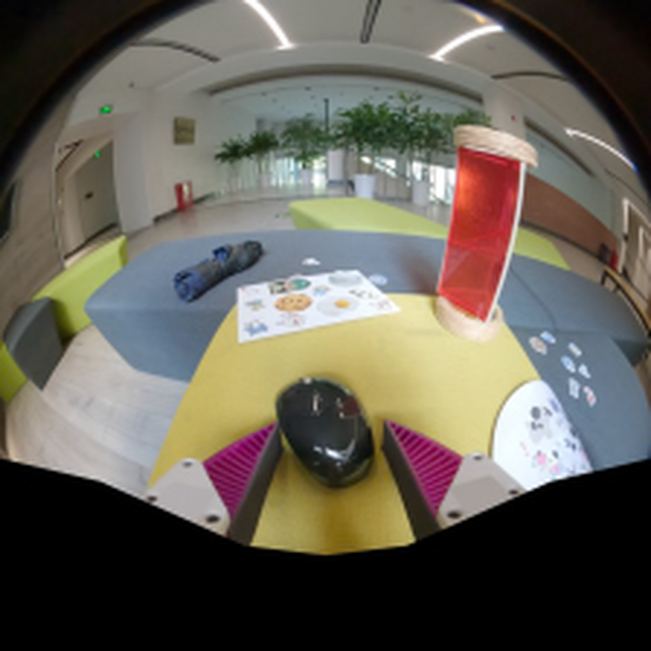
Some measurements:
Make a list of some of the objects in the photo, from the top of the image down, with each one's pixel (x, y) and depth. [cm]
1. green potted plant: [303, 138]; 466.8 cm
2. green potted plant: [263, 143]; 475.1 cm
3. green potted plant: [231, 152]; 485.6 cm
4. red cylindrical lantern: [492, 167]; 18.1 cm
5. red fire extinguisher box: [184, 193]; 402.5 cm
6. lime green bench: [332, 213]; 102.1 cm
7. folded blue umbrella: [228, 260]; 51.8 cm
8. white sticker sheet: [277, 306]; 35.2 cm
9. small sticker: [539, 344]; 33.6 cm

